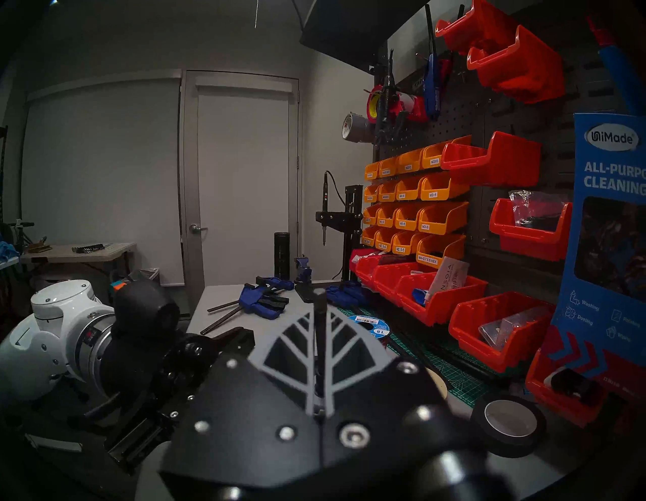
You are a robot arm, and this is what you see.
The estimated depth of the spot at pixel x=84, y=237 from the camera is 6.4 feet.
The z-distance from the camera to the spot at pixel x=219, y=298 is 2.5 feet.
The scene depth at the spot at pixel x=183, y=208 is 7.1 feet.
Weighing the spot at pixel x=408, y=60 against the spot at pixel x=303, y=61 for camera distance, the nearer is the spot at pixel x=408, y=60.
